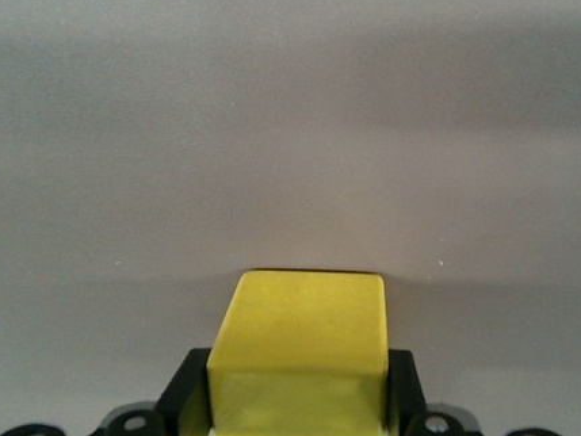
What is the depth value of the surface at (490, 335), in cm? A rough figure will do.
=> 19 centimeters
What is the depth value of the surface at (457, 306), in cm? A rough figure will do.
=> 18 centimeters
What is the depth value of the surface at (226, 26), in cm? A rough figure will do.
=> 15 centimeters
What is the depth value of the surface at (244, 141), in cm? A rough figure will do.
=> 17 centimeters
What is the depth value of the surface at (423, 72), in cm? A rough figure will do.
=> 15 centimeters
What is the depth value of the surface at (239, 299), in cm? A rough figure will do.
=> 17 centimeters
